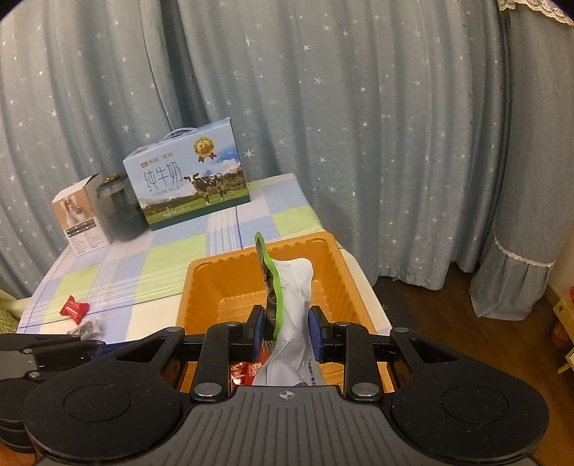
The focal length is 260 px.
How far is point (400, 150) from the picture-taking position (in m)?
0.917

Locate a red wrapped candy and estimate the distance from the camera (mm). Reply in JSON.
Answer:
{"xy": [75, 309], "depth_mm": 407}

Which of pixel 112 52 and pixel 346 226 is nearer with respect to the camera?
pixel 112 52

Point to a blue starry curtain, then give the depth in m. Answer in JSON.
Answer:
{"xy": [322, 107], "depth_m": 0.735}

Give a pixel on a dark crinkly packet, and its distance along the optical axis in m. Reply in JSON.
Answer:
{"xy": [88, 327], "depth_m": 0.363}

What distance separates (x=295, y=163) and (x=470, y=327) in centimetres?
107.9

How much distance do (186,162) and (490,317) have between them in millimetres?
1429

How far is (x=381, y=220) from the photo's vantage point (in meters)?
1.110

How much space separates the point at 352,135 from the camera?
79.7 centimetres

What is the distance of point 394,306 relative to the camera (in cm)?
122.4

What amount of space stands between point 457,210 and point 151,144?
1.111m

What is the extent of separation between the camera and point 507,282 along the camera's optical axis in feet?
2.907

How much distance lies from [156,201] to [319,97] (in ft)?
1.809

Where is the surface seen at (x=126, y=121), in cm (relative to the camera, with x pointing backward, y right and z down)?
(-69.7, -52.8, -41.7)

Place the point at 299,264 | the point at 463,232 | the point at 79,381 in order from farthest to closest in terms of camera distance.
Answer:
the point at 463,232
the point at 299,264
the point at 79,381

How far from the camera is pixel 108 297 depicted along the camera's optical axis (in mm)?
449

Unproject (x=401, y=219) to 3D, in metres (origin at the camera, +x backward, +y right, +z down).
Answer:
(-1.107, 0.506, -0.127)

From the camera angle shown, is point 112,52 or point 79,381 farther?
point 112,52

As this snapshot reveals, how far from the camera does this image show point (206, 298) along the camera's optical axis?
0.373m

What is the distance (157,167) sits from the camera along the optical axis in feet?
1.832

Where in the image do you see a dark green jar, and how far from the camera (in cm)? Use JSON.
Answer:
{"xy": [117, 210], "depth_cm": 58.3}
